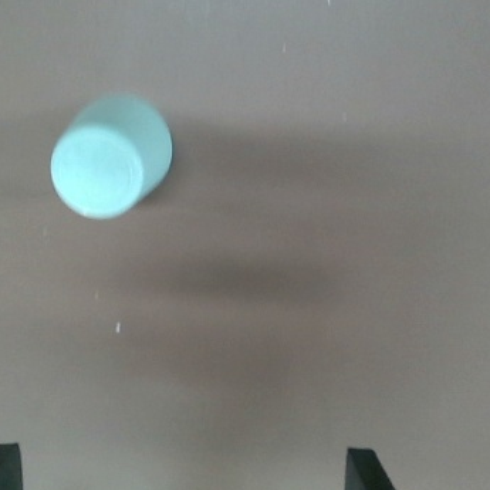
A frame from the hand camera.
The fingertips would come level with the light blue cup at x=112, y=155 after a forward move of 0.173 m.
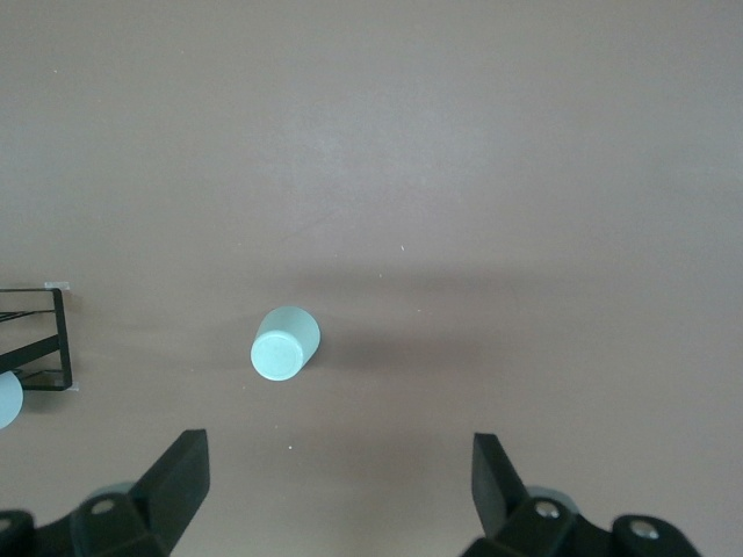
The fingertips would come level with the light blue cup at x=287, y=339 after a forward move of 0.311 m.
